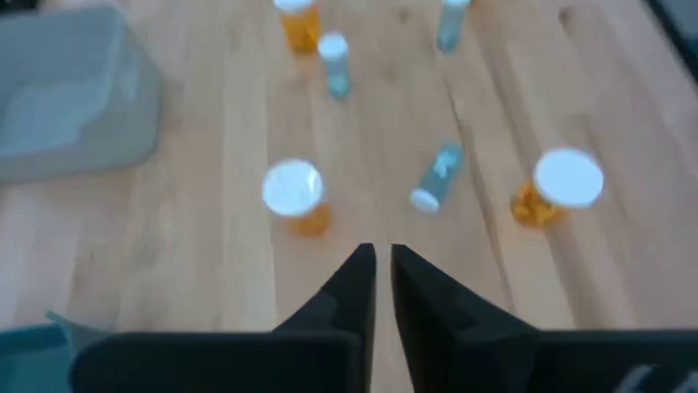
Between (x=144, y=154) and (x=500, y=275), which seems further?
(x=144, y=154)

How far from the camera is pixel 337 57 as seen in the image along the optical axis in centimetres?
31.5

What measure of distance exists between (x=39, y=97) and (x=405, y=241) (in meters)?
0.432

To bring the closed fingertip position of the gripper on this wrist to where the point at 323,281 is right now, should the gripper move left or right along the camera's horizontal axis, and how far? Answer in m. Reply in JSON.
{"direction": "left", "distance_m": 0.034}

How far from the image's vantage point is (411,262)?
91mm

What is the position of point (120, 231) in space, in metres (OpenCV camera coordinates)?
(-0.215, 0.029, 0.325)

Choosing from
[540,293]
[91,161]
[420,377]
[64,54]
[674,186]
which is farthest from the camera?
[64,54]

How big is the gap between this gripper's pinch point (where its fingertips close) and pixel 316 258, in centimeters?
19.9

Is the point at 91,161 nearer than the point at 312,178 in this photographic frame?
No

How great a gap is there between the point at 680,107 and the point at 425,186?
0.838 feet

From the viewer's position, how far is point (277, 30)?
0.400 m

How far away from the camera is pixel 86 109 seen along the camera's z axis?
38.1cm

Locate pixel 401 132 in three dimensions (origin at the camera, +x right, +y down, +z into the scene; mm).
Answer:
(48, -65, 339)

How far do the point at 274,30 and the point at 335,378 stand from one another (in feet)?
1.411

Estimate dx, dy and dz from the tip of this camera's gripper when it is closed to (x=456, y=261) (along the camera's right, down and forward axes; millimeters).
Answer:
(76, 31, 182)

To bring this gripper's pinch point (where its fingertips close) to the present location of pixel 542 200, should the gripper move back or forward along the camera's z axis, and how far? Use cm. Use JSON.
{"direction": "forward", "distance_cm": 15.3}

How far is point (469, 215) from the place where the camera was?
30.4cm

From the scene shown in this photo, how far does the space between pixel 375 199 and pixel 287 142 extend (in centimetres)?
10.5

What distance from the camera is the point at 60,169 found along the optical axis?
13.46 inches

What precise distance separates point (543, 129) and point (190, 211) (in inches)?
13.32

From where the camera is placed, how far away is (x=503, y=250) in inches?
11.47

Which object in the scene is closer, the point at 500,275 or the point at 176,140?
the point at 500,275

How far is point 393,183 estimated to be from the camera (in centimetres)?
32.1

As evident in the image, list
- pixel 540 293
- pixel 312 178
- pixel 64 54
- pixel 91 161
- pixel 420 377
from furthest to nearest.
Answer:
1. pixel 64 54
2. pixel 91 161
3. pixel 540 293
4. pixel 312 178
5. pixel 420 377

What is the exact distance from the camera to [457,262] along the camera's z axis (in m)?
0.291

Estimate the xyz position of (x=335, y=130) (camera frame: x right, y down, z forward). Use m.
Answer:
(-0.016, -0.068, 0.346)

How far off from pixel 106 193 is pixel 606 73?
0.505m
